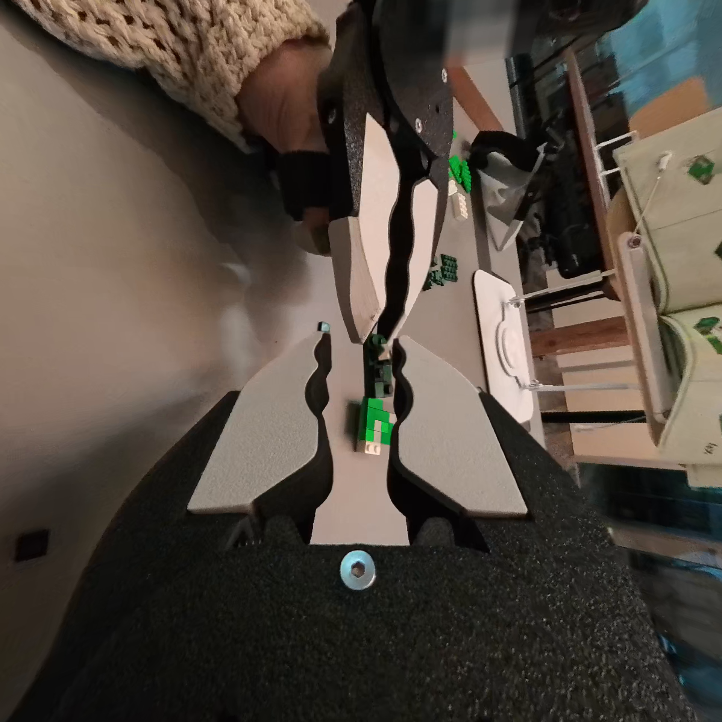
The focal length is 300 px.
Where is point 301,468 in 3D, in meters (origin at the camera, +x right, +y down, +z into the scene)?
(-0.014, 0.025, 0.069)

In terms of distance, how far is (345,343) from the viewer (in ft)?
0.775

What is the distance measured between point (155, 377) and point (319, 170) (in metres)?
0.122

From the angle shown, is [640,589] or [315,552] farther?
[640,589]

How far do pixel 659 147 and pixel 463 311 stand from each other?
255 mm

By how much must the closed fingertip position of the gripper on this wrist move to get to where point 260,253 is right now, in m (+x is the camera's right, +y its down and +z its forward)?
(-0.065, -0.059, 0.051)

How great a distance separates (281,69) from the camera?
0.431 ft

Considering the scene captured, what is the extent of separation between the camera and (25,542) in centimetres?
10.8

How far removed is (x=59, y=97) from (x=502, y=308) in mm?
497

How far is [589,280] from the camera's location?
2.916 metres

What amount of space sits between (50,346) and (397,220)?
0.162 meters

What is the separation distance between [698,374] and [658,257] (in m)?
0.123

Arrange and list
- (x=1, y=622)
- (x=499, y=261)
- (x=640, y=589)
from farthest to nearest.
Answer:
(x=640, y=589) → (x=499, y=261) → (x=1, y=622)

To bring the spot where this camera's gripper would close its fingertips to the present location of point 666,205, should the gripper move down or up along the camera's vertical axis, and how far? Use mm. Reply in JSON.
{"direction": "up", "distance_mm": 151}

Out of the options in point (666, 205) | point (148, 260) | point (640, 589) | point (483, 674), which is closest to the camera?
point (483, 674)

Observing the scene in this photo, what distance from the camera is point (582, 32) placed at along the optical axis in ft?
0.382

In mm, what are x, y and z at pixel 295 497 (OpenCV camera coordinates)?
(-15, 31, 68)

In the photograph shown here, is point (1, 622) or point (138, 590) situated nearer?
point (138, 590)

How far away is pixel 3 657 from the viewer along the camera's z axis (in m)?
0.102

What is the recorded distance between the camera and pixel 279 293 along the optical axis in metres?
0.200

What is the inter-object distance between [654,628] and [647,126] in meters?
3.095

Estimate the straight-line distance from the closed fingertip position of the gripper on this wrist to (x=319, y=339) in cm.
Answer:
3.0

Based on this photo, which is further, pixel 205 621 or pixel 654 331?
pixel 654 331

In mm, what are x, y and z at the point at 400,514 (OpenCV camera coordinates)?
(33, 127, 250)

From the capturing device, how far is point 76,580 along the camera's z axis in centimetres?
11.7

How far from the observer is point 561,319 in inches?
131.39

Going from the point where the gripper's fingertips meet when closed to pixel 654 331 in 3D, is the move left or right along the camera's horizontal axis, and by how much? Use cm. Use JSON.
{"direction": "right", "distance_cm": 31.3}
